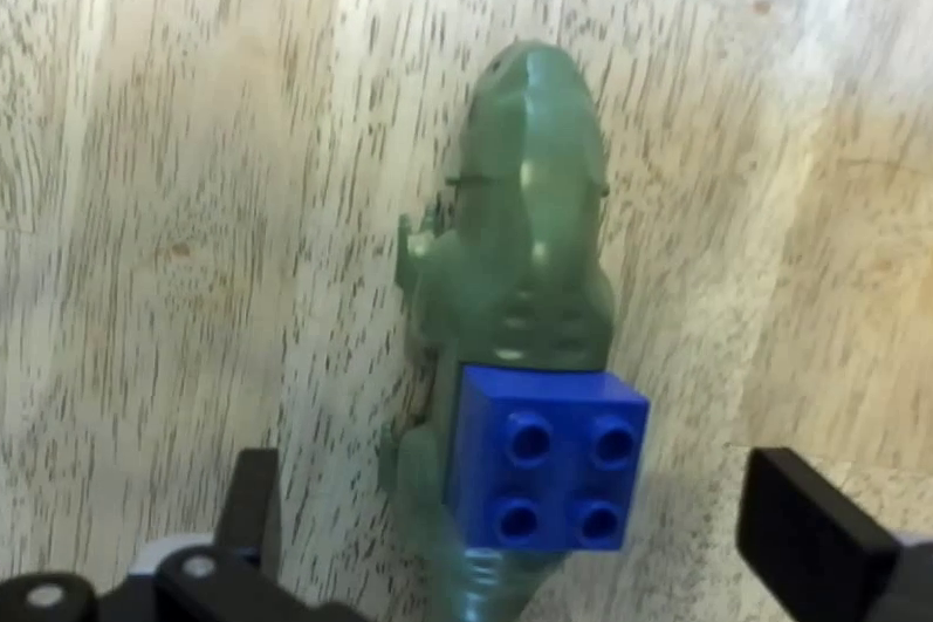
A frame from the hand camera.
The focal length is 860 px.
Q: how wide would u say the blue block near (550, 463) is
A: Somewhere near 3.6 cm.
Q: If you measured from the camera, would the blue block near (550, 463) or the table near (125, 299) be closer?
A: The blue block is closer to the camera.
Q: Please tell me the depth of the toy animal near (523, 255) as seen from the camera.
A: 17.3 cm, roughly.
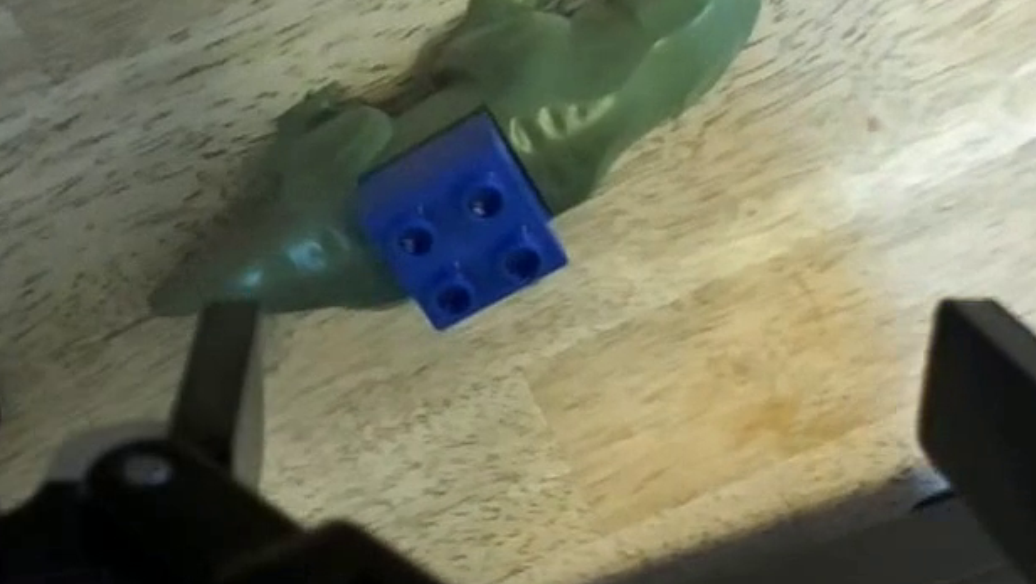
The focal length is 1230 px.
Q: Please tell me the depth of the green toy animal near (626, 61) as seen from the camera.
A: 26.3 cm, roughly.
